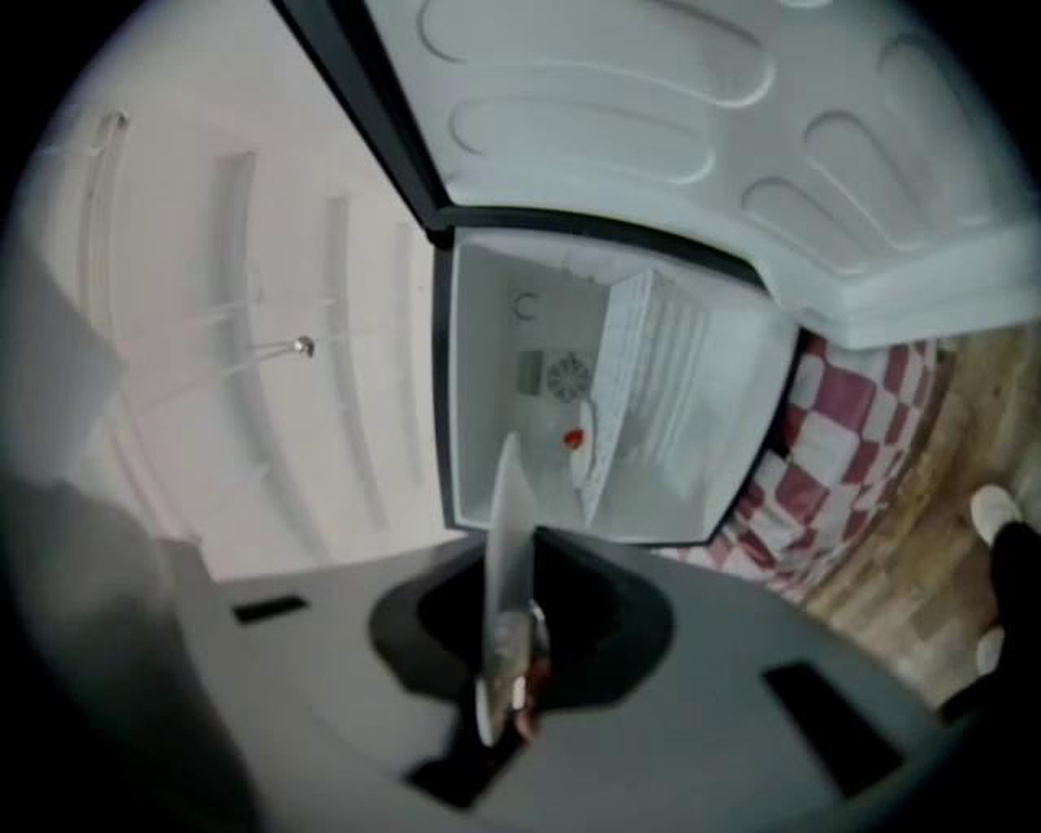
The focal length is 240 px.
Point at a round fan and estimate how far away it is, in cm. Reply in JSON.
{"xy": [570, 378], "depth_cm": 43.6}
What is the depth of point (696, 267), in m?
0.187
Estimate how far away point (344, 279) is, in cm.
237.7
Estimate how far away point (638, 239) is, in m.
0.158
